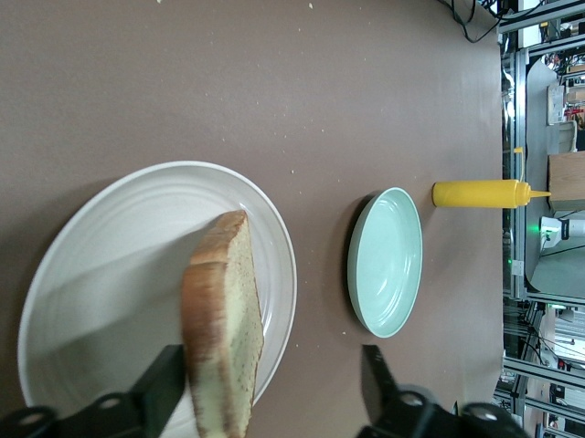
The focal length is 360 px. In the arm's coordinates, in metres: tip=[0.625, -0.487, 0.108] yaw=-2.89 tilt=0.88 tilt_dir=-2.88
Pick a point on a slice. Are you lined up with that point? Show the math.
Slice: pixel (220, 306)
Where the gripper would land if lowered straight down: (241, 344)
Error right in the picture ≈ -0.033 m
Error up in the picture ≈ 0.033 m
Picture right, in the arm's axes = (cos(yaw), sin(yaw)) = (cos(-2.89), sin(-2.89)) = (-0.969, -0.249)
Picture up, in the arm's axes = (-sin(yaw), cos(yaw)) = (0.249, -0.969)
Move = error right × picture right + error up × picture up = -0.033 × (-0.969, -0.249) + 0.033 × (0.249, -0.969) = (0.040, -0.024) m
New position = tip + move = (0.625, -0.487) + (0.040, -0.024) = (0.665, -0.511) m
Distance to move = √(0.040² + (-0.024)²) = 0.047 m
Lined up (within 0.02 m)? 0.047 ≥ 0.02, so no
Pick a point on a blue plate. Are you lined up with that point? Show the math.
Blue plate: pixel (385, 260)
Where the gripper would land if lowered straight down: (241, 344)
Error right in the picture ≈ 0.353 m
Error up in the picture ≈ -0.024 m (measured in the arm's xy plane; from this camera angle, the point appears above the landing spot)
Picture right, in the arm's axes = (cos(yaw), sin(yaw)) = (cos(-2.89), sin(-2.89)) = (-0.969, -0.249)
Picture up, in the arm's axes = (-sin(yaw), cos(yaw)) = (0.249, -0.969)
Move = error right × picture right + error up × picture up = 0.353 × (-0.969, -0.249) + (-0.024) × (0.249, -0.969) = (-0.348, -0.065) m
New position = tip + move = (0.625, -0.487) + (-0.348, -0.065) = (0.277, -0.552) m
Distance to move = √((-0.348)² + (-0.065)²) = 0.354 m
Lined up (within 0.02 m)? 0.354 ≥ 0.02, so no
